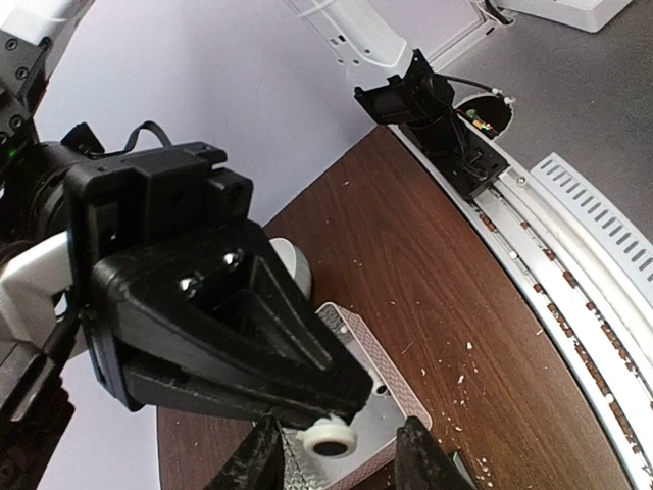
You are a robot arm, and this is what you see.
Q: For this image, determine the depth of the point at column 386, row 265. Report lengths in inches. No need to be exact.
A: 16 inches
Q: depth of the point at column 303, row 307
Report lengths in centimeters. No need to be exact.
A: 11 centimeters
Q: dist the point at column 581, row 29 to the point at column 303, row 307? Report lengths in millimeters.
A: 564 millimeters
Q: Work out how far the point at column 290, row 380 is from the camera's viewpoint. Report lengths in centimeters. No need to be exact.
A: 9 centimeters
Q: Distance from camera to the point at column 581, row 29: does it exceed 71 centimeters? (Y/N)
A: N
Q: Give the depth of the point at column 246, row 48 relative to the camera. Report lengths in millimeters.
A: 456 millimeters
